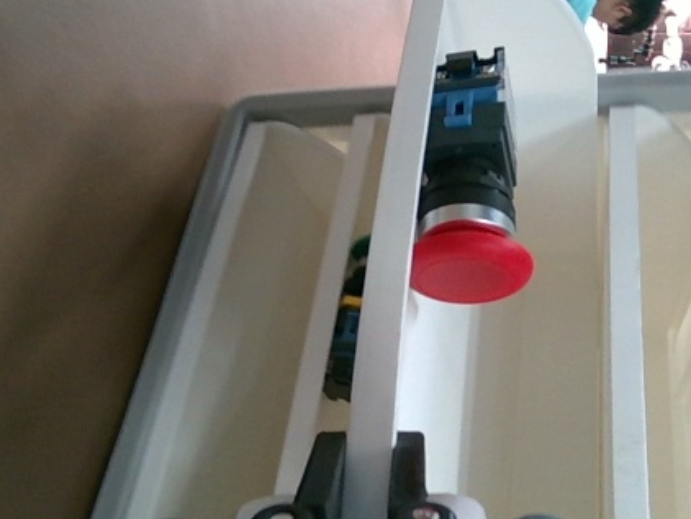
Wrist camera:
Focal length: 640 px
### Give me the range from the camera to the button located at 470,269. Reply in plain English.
It's roughly 192 mm from the lens.

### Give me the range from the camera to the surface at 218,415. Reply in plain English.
It's roughly 325 mm from the lens.

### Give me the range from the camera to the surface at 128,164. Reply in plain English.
It's roughly 302 mm from the lens.

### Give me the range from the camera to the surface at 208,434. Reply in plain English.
It's roughly 321 mm from the lens.

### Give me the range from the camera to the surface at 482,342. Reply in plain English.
It's roughly 289 mm from the lens.

